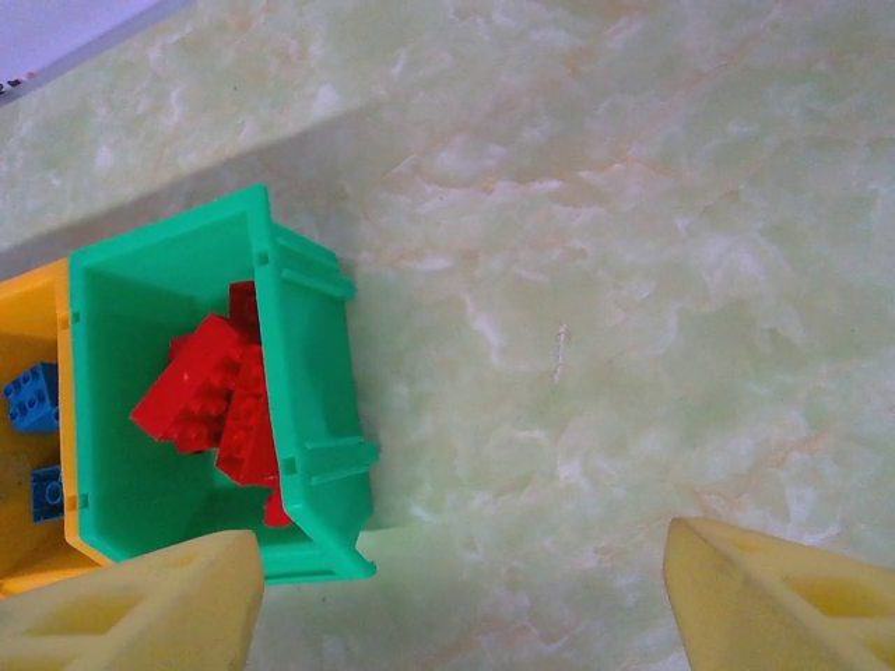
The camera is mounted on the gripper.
The correct sideways move for the gripper to line up with the green bin seen at (144, 285) is to the left.
From the camera's view, the blue brick seen at (48, 506) is located, with respect to the hand, on the left.
In camera directions, the green bin seen at (144, 285) must be moved to the red lego seen at (182, 408) by 4.3 centimeters right, 6.3 centimeters down and 4.3 centimeters back.
Sliding the green bin seen at (144, 285) over to the blue brick seen at (48, 506) would move it in the image in this vertical direction: down.
